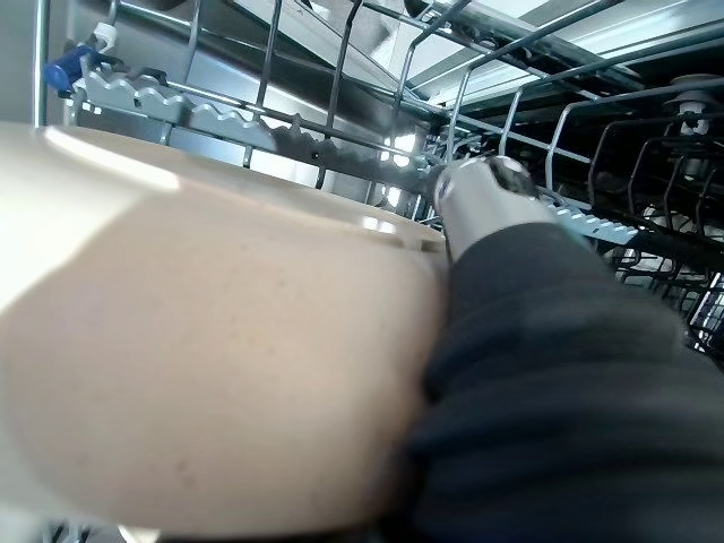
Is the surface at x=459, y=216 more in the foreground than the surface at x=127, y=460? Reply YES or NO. NO
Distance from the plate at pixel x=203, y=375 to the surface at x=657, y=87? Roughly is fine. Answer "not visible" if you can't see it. 11 in
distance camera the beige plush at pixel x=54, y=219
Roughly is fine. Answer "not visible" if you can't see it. not visible
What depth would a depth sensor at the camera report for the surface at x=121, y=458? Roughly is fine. 2 in
